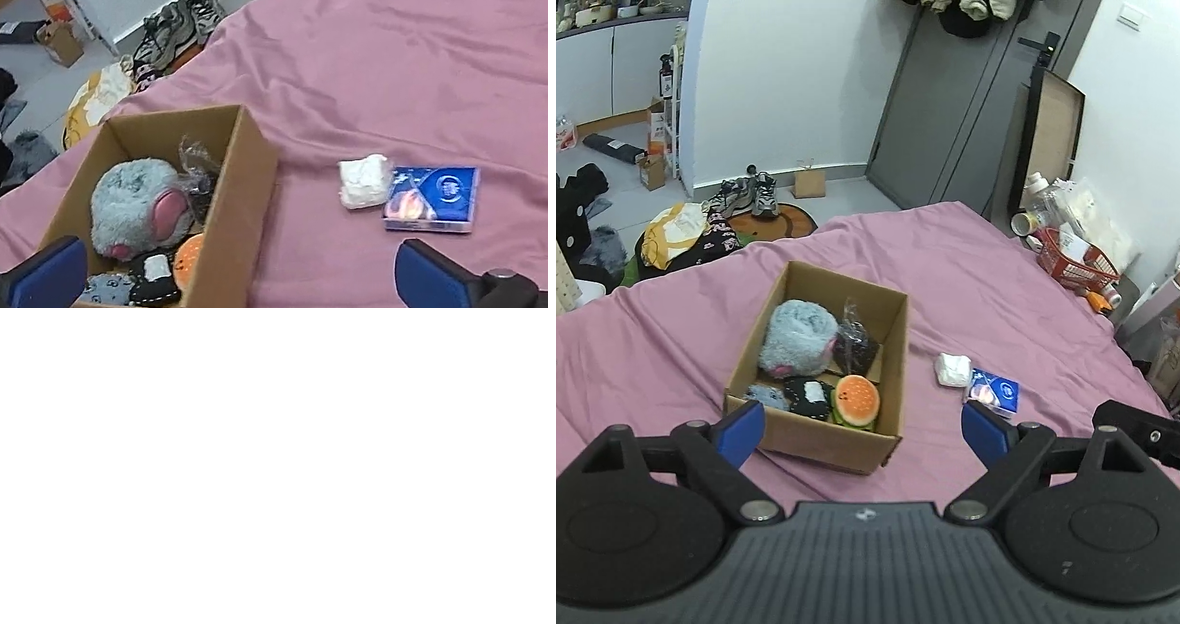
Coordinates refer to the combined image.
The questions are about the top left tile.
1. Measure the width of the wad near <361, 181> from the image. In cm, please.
4 centimeters
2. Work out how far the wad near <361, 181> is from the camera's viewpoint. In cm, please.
41 centimeters
